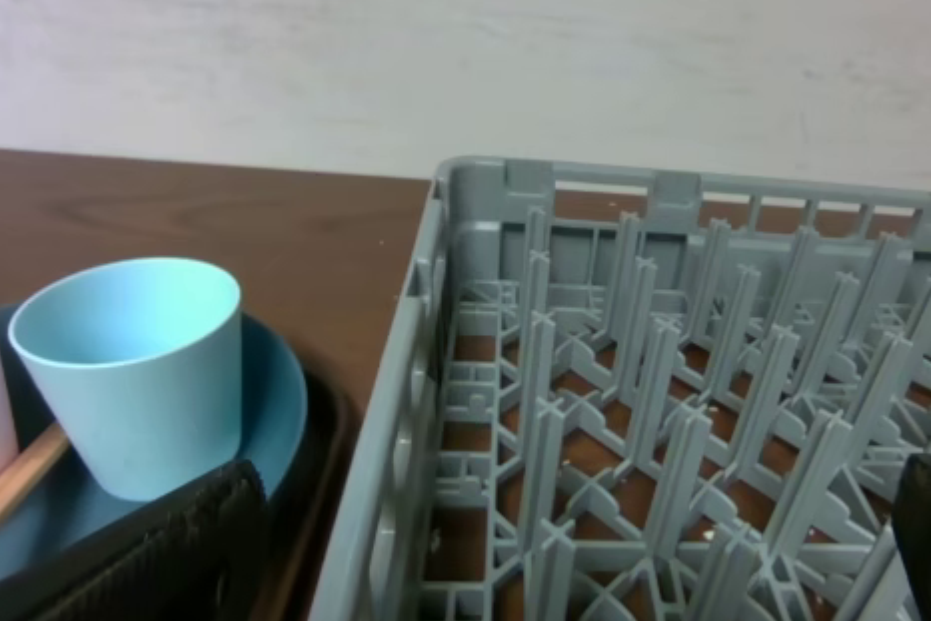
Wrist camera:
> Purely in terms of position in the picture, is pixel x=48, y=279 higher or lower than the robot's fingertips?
higher
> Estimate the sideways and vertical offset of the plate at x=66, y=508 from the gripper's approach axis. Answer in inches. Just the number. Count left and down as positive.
8.1, 4.9
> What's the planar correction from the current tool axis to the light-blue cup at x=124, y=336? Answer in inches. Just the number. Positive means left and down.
7.5, 2.7
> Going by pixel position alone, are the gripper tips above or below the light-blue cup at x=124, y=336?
below
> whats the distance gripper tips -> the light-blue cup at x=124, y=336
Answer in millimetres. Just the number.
264
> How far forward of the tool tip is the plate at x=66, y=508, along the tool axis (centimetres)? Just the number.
12.7
